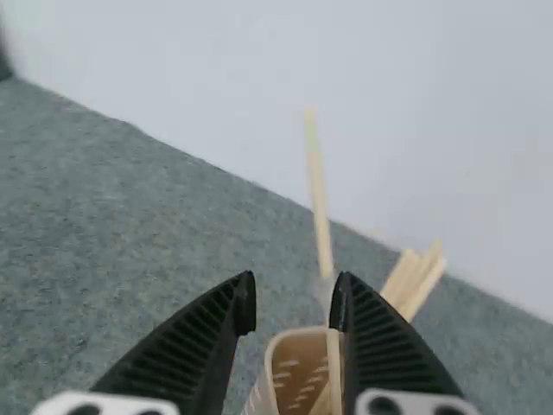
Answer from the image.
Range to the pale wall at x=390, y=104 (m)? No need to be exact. approx. 0.39 m
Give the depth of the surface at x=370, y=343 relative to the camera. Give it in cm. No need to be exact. approx. 9 cm
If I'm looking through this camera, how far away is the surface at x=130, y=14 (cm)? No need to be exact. approx. 42 cm
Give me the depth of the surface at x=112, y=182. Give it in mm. approx. 442 mm
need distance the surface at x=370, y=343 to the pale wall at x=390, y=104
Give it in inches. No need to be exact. approx. 13 in
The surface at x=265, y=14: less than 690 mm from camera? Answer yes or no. yes
